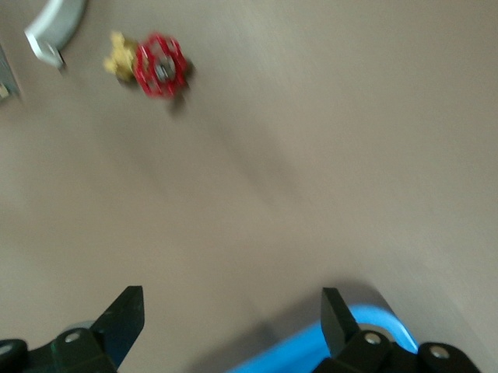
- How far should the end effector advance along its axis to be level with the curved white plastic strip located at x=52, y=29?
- 14.2 centimeters
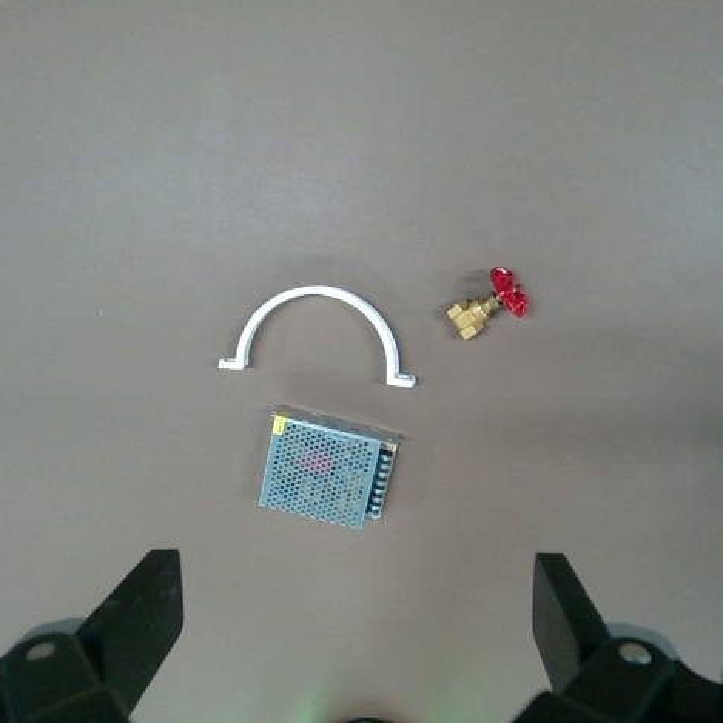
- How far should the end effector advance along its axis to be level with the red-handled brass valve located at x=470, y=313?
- 42.1 centimeters
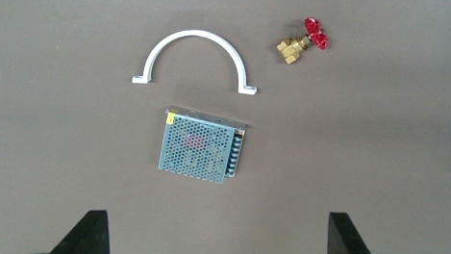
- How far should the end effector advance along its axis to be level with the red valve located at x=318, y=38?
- 39.1 centimeters
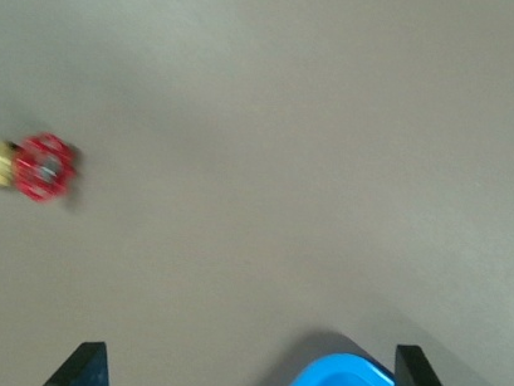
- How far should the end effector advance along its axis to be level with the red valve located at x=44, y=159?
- 20.2 centimeters
